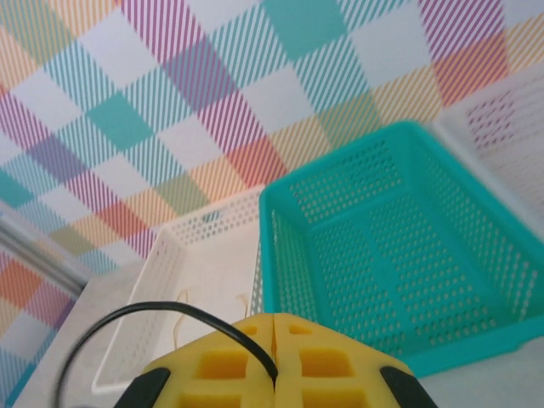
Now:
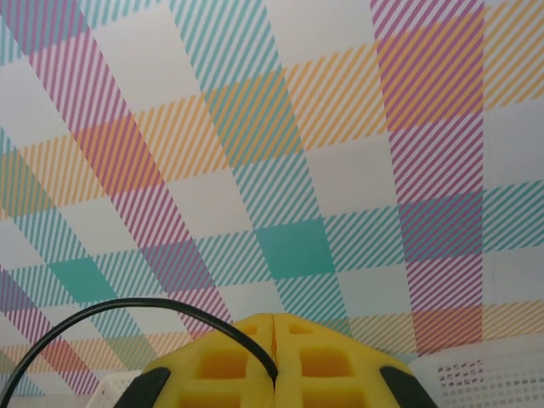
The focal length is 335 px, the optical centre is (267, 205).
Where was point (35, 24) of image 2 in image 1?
out of view
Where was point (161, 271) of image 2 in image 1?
[187, 88]
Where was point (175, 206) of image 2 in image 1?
out of view
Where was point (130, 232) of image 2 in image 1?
[151, 48]
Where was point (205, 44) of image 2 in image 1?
out of view
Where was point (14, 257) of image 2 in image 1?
[57, 115]
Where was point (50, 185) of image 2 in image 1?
[68, 13]
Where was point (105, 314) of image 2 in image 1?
[149, 157]
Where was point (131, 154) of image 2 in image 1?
out of view
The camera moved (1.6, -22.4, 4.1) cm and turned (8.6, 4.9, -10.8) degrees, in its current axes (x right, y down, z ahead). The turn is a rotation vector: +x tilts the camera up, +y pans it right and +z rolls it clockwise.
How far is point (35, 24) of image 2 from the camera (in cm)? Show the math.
Same point in image 1: out of view, so can't triangulate
Depth ≈ 33.6 cm
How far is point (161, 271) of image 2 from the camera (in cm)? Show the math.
Same point in image 1: (187, 88)
Lens distortion: small
With the camera's turn undone = (187, 88) rotated by (-8.6, -4.9, 10.8) degrees = (179, 125)
Shift in y = 125 - 271 = -146 px
Pixels from centre = 125 - 205 = -80 px
Depth = (focal length × move down - pixels from centre × move ahead) / shift = (335 × (-22.4) - (-80) × 4.1) / (-146) = (-7504 - (-328)) / (-146) = -7176 / (-146) = 49.2 cm
